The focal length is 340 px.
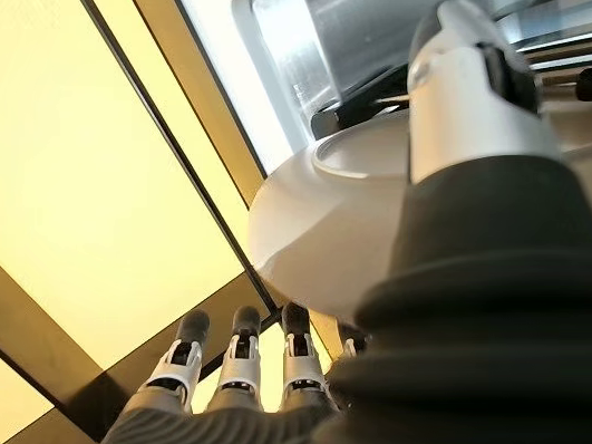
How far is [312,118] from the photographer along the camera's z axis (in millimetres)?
236

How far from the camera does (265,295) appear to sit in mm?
367

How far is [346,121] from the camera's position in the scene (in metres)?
0.22

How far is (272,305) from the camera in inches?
14.55

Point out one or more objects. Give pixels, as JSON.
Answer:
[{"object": "plate", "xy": [319, 215]}]
